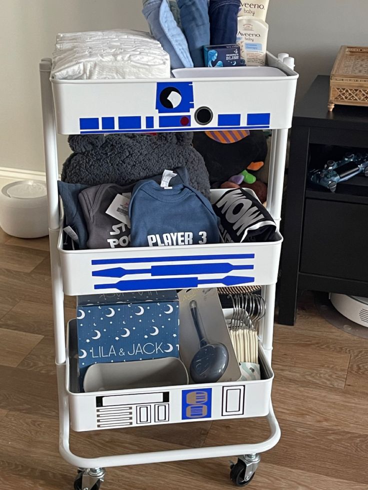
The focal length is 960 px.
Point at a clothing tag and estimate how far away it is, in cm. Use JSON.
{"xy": [120, 209], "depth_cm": 172.2}
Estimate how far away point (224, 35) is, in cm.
175.1
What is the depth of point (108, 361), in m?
1.844
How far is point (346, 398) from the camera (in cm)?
210.9
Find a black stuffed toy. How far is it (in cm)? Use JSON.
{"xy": [132, 159], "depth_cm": 180.8}
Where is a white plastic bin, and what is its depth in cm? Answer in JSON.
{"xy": [185, 113], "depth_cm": 163.5}
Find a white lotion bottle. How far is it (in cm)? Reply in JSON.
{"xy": [252, 40], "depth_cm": 186.7}
